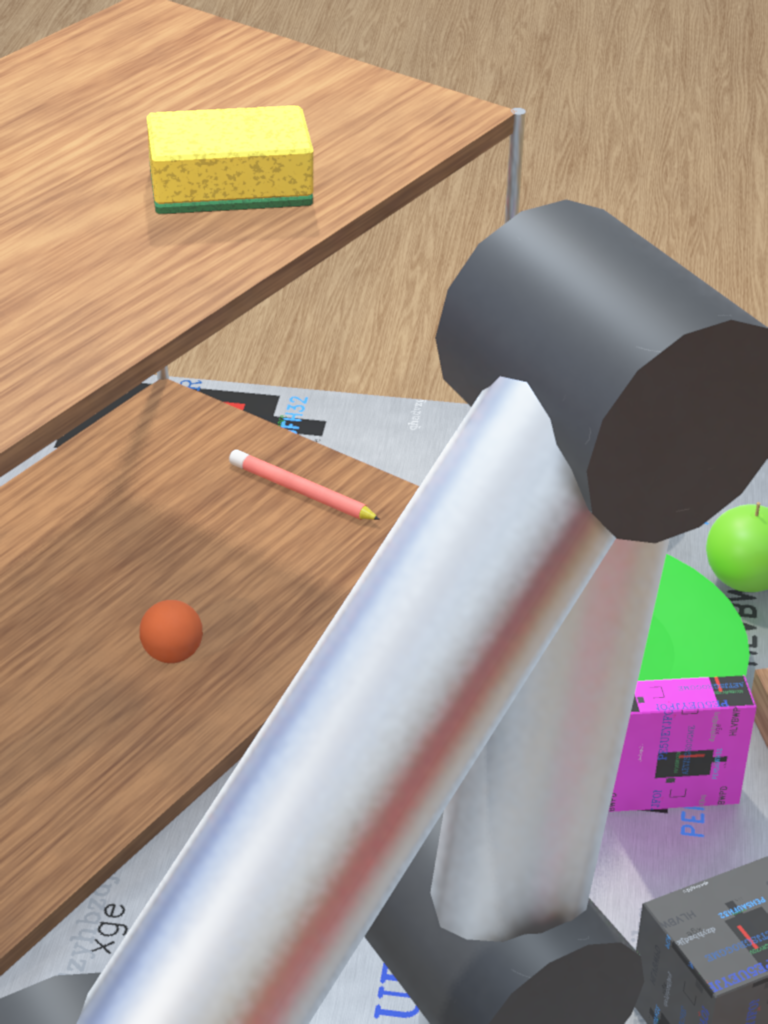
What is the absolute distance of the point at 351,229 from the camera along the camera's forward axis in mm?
1096

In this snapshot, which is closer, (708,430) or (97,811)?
(708,430)

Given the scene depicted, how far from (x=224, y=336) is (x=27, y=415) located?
5.947 ft

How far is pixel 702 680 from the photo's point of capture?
1.158 metres

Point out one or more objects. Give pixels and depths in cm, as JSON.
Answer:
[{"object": "ball", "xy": [171, 631], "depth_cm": 123.6}, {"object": "sponge", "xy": [230, 160], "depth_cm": 108.1}]

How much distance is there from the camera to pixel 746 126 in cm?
328.6

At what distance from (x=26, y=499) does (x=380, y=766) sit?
0.784m

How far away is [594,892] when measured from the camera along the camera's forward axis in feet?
3.713

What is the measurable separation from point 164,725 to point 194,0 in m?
2.673

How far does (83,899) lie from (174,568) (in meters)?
0.285

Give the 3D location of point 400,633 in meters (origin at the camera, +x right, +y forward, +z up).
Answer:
(0.006, 0.668, -0.041)

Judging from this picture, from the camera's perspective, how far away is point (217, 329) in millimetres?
1023

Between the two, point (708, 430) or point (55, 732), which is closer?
point (708, 430)

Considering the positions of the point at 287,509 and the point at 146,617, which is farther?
the point at 287,509

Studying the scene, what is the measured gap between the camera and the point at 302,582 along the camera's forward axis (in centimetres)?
132.9

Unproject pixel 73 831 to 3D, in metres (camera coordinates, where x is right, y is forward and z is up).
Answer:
(-0.178, 1.145, -0.183)

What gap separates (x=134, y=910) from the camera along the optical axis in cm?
111.5

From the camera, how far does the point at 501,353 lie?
0.699 metres
